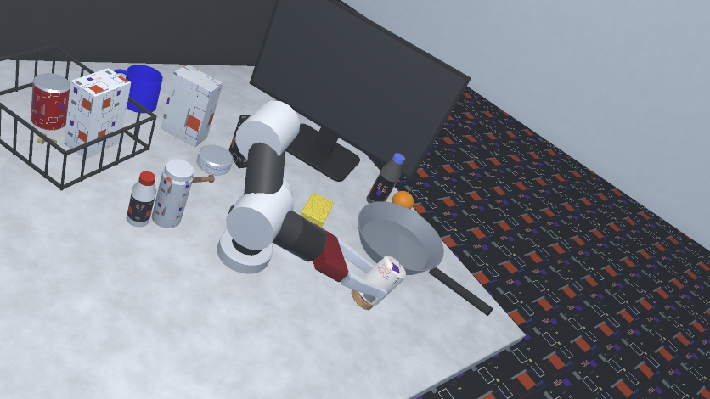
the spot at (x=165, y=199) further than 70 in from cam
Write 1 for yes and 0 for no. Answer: 0
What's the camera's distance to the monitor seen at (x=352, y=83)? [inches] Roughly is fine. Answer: 59 in
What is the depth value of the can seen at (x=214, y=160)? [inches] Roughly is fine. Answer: 54 in
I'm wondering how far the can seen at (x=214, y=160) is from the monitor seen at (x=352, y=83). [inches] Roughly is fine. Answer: 16 in
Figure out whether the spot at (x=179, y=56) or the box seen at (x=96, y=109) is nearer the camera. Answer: the box seen at (x=96, y=109)
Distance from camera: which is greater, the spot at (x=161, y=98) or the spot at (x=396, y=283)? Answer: the spot at (x=161, y=98)
